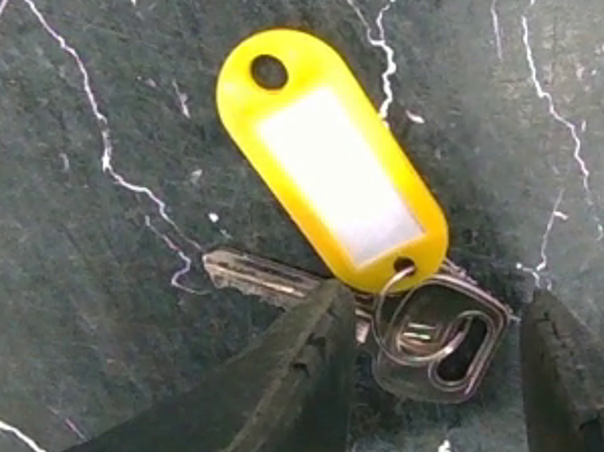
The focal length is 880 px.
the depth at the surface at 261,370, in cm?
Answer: approx. 10.5 cm
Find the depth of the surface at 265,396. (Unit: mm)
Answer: approx. 96 mm
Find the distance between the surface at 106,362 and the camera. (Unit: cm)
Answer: approx. 16.1 cm
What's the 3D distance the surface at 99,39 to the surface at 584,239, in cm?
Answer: approx. 8.6 cm
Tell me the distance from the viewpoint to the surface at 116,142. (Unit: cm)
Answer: approx. 14.5 cm
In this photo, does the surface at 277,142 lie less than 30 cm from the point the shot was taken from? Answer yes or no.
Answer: yes
